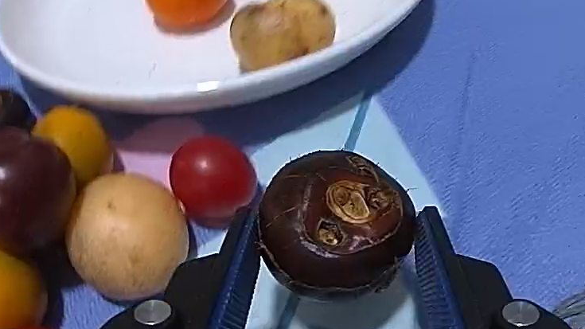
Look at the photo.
Passing an item from the spot of the dark chestnut-like fruit at <337, 220> to the spot of the tan round fruit at <126, 234>, which image direction does it move: left or right?
(A) right
(B) left
Answer:
B
If the photo were rotated 180 degrees, which side of the dark chestnut-like fruit at <337, 220> would the red tomato at <209, 173> be on, left or right?
(A) right
(B) left
Answer:
A
